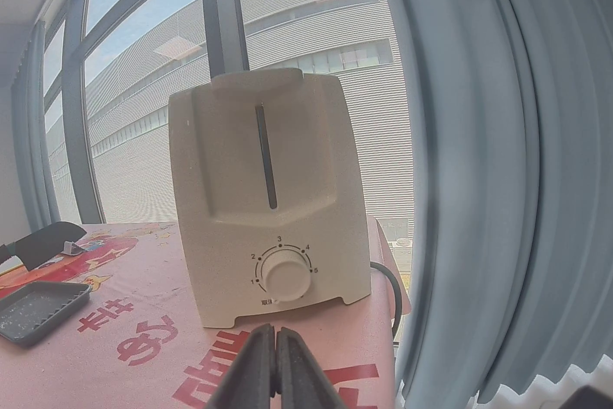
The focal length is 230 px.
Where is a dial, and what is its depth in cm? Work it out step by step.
Pixel: (284, 270)
Opposite edges: (261, 274), (310, 274)
Apparent span = 310 - 261 = 49 px
Real span ≈ 3.0 cm
Depth = focal length * real span / apparent span = 230 * 3.0 / 49 = 14.1 cm
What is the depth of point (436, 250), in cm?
48.8
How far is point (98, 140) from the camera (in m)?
1.244
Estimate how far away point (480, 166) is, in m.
0.357
